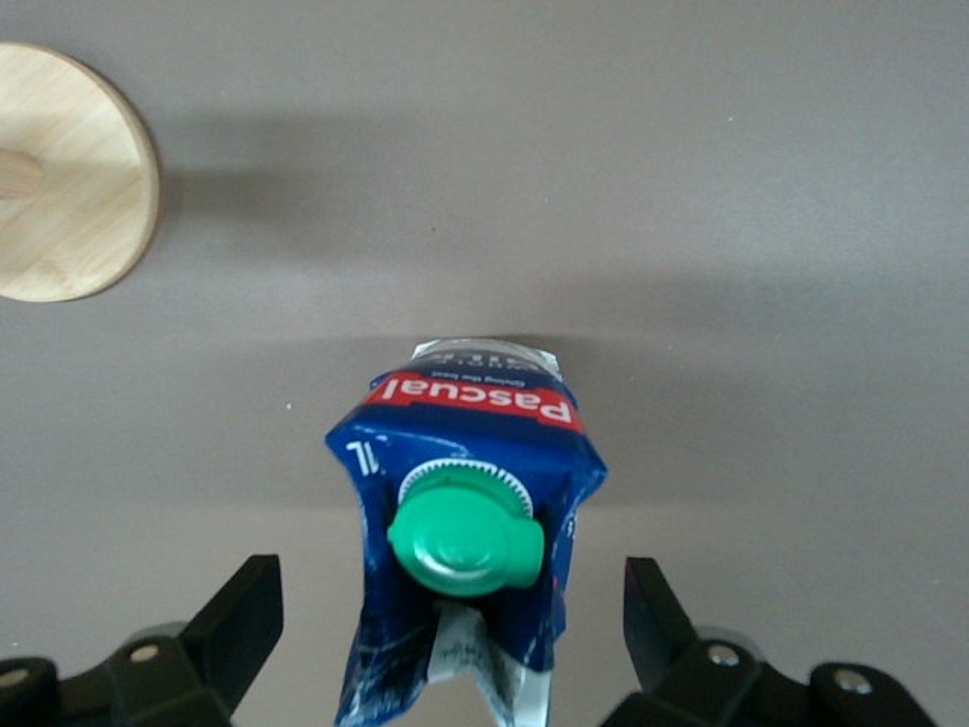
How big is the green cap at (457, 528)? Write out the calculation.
Real size: about 3.5 cm
Edges: (400, 503), (541, 566)
Apparent size = sqrt((541 - 400)^2 + (566 - 503)^2) = 154 px
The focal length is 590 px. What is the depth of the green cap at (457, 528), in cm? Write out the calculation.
Distance = focal length * real size / apparent size = 590 * 3.5 / 154 = 13.4 cm
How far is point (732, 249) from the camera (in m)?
0.31
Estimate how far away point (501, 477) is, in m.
0.14
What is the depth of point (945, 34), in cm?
29.0
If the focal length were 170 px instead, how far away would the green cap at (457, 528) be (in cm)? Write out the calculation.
Distance = focal length * real size / apparent size = 170 * 3.5 / 154 = 3.9 cm
